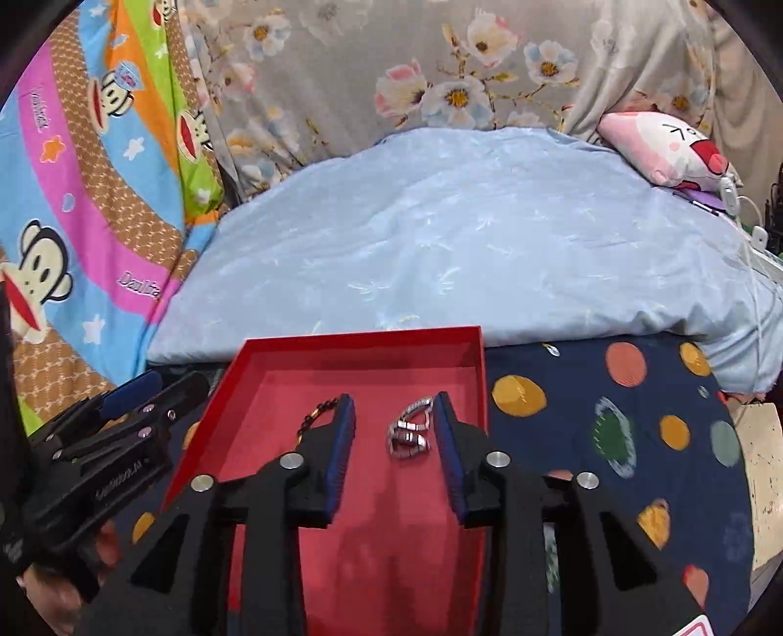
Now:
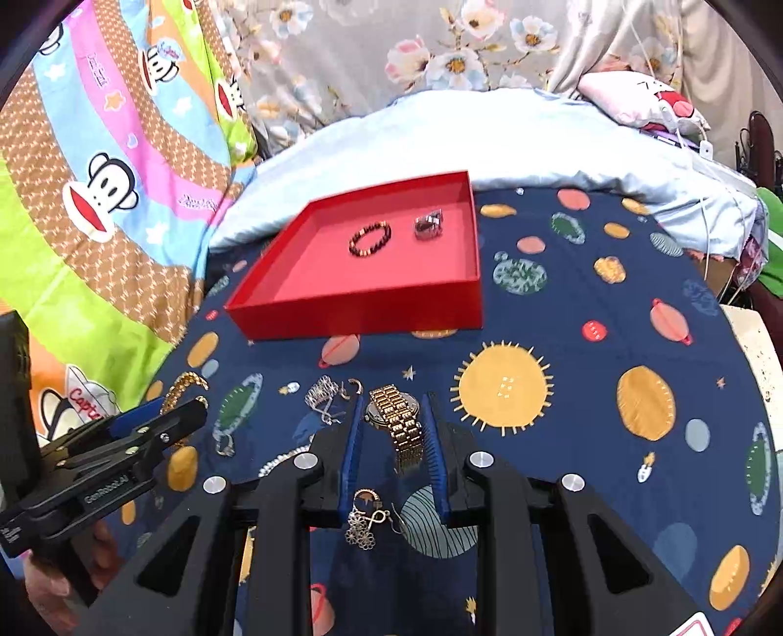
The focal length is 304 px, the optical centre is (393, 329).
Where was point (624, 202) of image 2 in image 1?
[683, 352]
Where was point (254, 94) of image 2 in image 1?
[224, 126]
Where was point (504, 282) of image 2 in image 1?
hidden
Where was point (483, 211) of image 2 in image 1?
[497, 396]
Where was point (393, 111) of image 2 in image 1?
[381, 155]
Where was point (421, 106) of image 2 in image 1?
[413, 148]
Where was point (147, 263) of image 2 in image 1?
[84, 374]
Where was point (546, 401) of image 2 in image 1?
out of view
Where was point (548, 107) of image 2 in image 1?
[564, 155]
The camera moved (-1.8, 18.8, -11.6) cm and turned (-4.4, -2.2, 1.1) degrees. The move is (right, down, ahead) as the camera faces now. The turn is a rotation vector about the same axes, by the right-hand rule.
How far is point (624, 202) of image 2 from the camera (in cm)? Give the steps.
Same point in image 1: (683, 352)
Lens distortion: too large to triangulate
Depth ≈ 31.6 cm
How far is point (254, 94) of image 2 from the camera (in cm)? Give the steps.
Same point in image 1: (224, 126)
Lens distortion: too large to triangulate
Depth ≈ 83.8 cm
